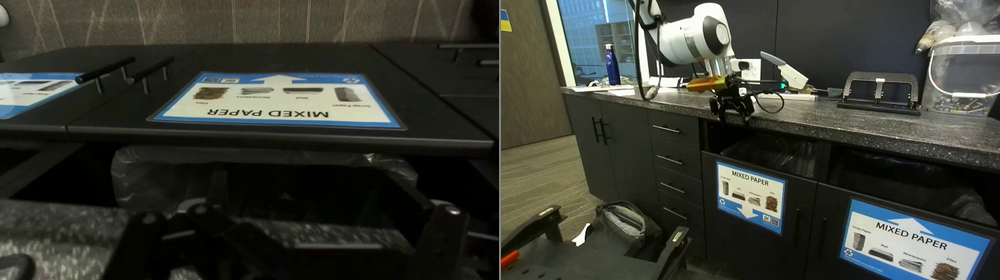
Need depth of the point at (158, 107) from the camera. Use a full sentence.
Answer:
The z-distance from the camera to the point at (158, 107) is 0.382 m.
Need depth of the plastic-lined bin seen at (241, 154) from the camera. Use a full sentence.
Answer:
The z-distance from the camera to the plastic-lined bin seen at (241, 154) is 0.331 m.
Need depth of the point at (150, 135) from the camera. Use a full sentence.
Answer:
The z-distance from the camera to the point at (150, 135) is 0.327 m.
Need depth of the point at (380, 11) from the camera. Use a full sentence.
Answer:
The z-distance from the camera to the point at (380, 11) is 0.805 m.
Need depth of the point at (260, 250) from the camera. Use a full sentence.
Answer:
The z-distance from the camera to the point at (260, 250) is 0.085 m.
